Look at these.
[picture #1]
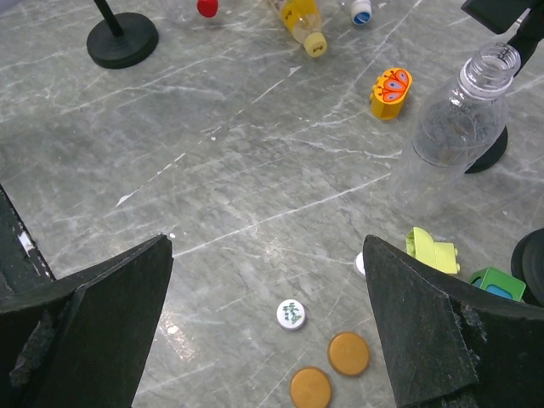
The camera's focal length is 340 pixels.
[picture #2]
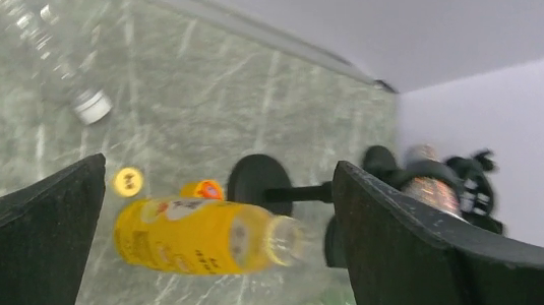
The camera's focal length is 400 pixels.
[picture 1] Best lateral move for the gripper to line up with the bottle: right.
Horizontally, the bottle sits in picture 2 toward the left.
